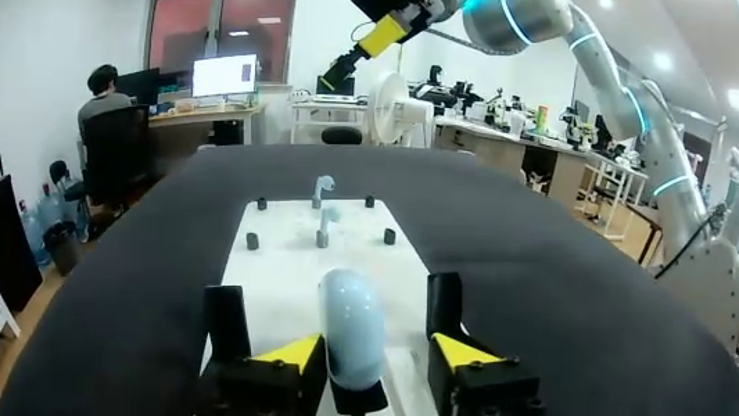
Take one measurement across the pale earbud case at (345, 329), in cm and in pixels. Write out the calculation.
Physical size ≈ 2.3 cm
Edges: (323, 332), (384, 326)
Apparent size = √((384 − 323)² + (332 − 326)²) = 61 px
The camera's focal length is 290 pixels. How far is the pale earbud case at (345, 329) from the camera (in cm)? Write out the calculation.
Distance = focal length × physical size ÷ apparent size = 290 × 2.3 ÷ 61 = 10.9 cm
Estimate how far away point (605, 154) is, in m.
2.09
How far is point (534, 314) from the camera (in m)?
0.19
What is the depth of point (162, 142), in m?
1.96
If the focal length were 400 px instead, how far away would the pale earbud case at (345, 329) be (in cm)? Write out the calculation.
Distance = focal length × physical size ÷ apparent size = 400 × 2.3 ÷ 61 = 15.1 cm
